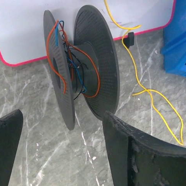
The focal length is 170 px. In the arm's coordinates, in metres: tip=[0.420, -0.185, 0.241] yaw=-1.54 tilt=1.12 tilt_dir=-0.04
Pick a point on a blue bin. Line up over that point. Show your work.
Blue bin: pixel (184, 43)
Where the gripper would land: (52, 125)
Gap right in the image ≈ 0.279 m
Gap up in the image ≈ 0.175 m
Image right, in the arm's axes = (cos(yaw), sin(yaw)) = (cos(-1.54), sin(-1.54)) = (0.031, -1.000)
Image up, in the arm's axes = (-sin(yaw), cos(yaw)) = (1.000, 0.031)
Move = gap right × image right + gap up × image up = 0.279 × (0.031, -1.000) + 0.175 × (1.000, 0.031) = (0.184, -0.274) m
Target = tip + move = (0.420, -0.185) + (0.184, -0.274) = (0.604, -0.459) m
Length of the move = √(0.184² + (-0.274)²) = 0.330 m
Already lined up (within 0.02 m)? 0.330 ≥ 0.02, so no
